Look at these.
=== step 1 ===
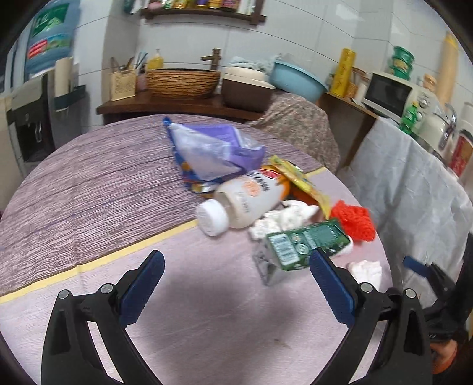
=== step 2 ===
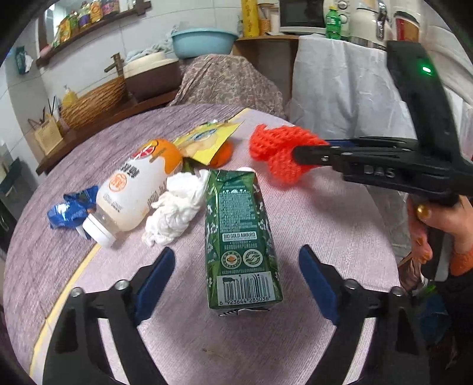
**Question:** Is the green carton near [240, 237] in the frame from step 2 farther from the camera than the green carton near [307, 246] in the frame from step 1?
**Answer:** No

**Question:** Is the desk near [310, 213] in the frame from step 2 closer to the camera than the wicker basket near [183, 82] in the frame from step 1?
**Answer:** Yes

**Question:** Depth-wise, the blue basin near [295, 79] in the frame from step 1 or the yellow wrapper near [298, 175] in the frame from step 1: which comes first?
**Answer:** The yellow wrapper

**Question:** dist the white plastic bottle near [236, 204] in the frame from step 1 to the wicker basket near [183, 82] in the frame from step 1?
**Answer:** About 69.1 cm

